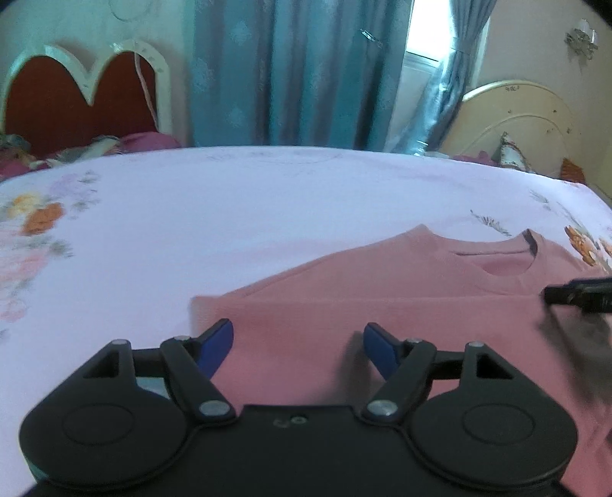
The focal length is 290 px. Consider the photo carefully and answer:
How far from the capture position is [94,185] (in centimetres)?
26.0

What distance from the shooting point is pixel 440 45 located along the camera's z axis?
3.013ft

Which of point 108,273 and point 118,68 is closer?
point 108,273

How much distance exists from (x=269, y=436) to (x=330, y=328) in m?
0.11

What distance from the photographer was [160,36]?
77.1 centimetres

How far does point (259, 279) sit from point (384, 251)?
0.340 ft

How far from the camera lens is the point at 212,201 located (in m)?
0.26

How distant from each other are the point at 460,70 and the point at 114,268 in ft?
4.71

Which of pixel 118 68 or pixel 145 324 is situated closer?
pixel 145 324

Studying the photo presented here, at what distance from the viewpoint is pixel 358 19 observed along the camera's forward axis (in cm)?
80.3

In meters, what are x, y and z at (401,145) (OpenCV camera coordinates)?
(0.479, -0.521, 1.220)

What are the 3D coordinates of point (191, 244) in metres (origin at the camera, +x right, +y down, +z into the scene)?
(-0.085, -0.008, 0.209)

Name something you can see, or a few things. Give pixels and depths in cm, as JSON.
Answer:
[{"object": "pale lilac floral sheet", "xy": [229, 213], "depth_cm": 24.6}, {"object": "pink shirt", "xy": [382, 306], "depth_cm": 17.1}, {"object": "cream headboard", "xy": [520, 118], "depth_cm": 113.7}]

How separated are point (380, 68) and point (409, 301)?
1.13 meters

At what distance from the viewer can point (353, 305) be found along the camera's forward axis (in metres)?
0.17

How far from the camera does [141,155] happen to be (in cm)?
32.6

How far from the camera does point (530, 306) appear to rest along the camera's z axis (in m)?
0.19
